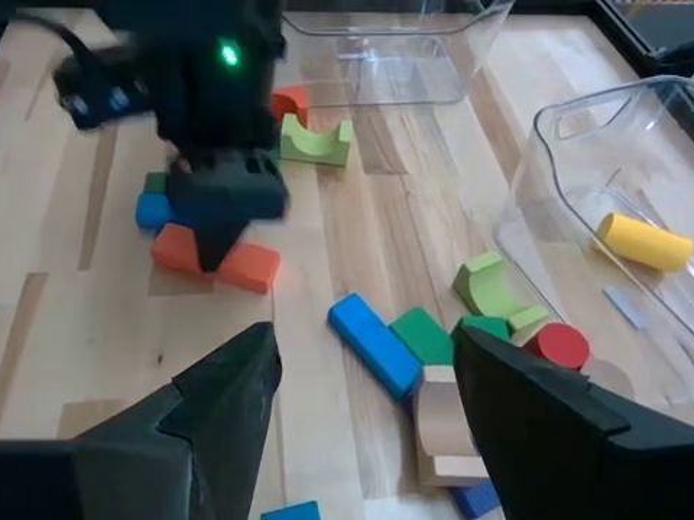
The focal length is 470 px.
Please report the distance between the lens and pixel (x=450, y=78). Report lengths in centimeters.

approximately 47.9 cm

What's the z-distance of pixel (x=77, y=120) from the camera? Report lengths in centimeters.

approximately 22.7 cm

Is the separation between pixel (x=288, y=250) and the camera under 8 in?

no

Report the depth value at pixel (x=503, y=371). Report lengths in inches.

approximately 3.3 in

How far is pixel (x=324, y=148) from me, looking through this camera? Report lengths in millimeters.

approximately 422 mm

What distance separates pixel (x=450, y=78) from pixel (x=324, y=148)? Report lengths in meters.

approximately 0.161 m

